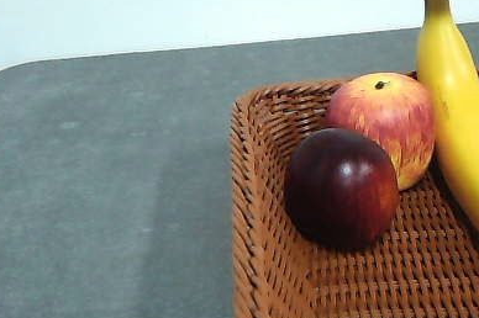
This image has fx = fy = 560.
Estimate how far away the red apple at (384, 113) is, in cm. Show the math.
Real size ~ 6.8 cm
Endpoints: (348, 82), (431, 154)
Size in pixels = sqrt((431 - 348)**2 + (154 - 82)**2) = 110 px
Distance from the camera = focal length * real size / size in pixels = 560 * 6.8 / 110 = 34.6 cm
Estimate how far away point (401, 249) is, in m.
0.316
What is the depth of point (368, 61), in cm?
61.4
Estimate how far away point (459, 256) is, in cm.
30.7
